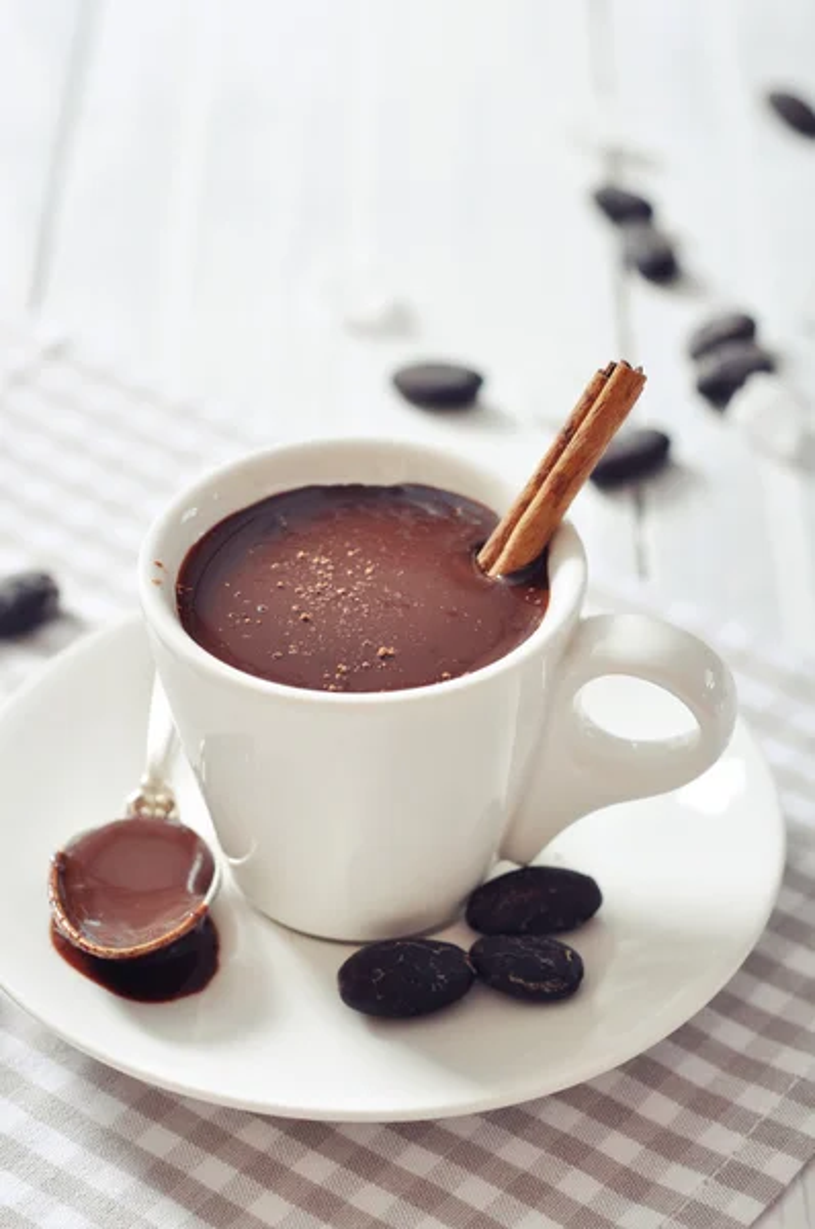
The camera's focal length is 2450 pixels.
Prompt: Figure out the length of the hot chocolate at (357, 590). Report lengths in cm. No need to be exact. Number only.
Response: 5

Prompt: Can you estimate how wide the white ceramic cup at (410, 752) actually is, in cm? No need to be exact. Number only.
Response: 7

Prompt: Distance of the hot chocolate at (357, 590) from the lens, in cm? No need to be exact. Number only.
Response: 36

Prompt: What is the maximum extent of the cup handle at (613, 756), in cm? No need to be exact. Number only.
Response: 4

Prompt: depth of the cup handle at (613, 756)
Report lengths in cm. No need to be exact. Number only.
Response: 37

